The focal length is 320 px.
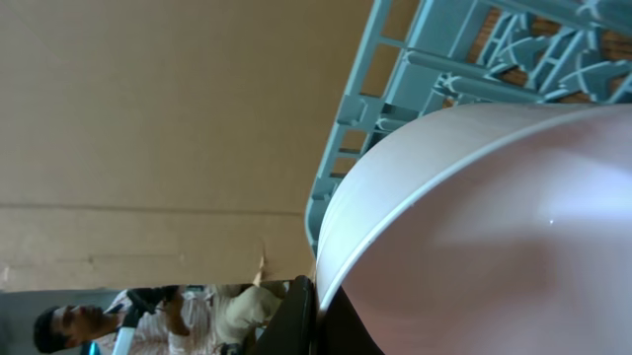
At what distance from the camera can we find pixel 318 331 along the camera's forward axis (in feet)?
0.228

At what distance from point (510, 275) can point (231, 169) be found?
34.4 cm

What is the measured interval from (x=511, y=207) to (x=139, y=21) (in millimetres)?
341

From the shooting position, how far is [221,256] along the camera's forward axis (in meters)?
0.486

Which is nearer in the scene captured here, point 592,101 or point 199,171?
point 592,101

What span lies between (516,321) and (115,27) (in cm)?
37.7

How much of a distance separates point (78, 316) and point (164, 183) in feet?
4.758

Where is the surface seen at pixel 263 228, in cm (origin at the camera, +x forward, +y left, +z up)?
(48.1, 8.0, -7.4)

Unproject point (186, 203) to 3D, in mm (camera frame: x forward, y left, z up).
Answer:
(420, 171, -33)

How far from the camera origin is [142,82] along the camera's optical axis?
329mm

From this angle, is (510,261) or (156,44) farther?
(156,44)

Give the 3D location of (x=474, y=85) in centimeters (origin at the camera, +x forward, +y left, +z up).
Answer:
(24.2, -11.9, 7.1)

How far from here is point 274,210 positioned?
1.538 feet

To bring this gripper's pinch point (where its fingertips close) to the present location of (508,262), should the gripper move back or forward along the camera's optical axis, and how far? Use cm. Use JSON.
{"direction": "forward", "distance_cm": 3.5}

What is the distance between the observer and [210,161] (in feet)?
1.309

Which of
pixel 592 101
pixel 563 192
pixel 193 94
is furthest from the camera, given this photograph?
pixel 193 94

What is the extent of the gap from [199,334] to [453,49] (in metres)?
1.692

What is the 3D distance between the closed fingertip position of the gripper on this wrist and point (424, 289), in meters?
0.061

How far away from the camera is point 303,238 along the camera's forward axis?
0.516m

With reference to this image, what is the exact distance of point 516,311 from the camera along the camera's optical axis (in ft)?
0.431

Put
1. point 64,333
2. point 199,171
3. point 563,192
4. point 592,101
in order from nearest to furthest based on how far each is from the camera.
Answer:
point 563,192, point 592,101, point 199,171, point 64,333

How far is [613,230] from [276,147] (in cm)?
34.8

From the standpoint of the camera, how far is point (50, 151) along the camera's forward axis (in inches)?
13.28

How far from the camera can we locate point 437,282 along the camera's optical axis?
133 millimetres

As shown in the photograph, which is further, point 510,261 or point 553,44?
point 553,44

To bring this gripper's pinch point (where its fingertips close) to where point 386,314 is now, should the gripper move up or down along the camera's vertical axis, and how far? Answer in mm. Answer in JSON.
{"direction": "down", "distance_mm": 22}

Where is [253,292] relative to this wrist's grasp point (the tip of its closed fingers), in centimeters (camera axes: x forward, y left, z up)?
(149.2, 31.4, -53.1)
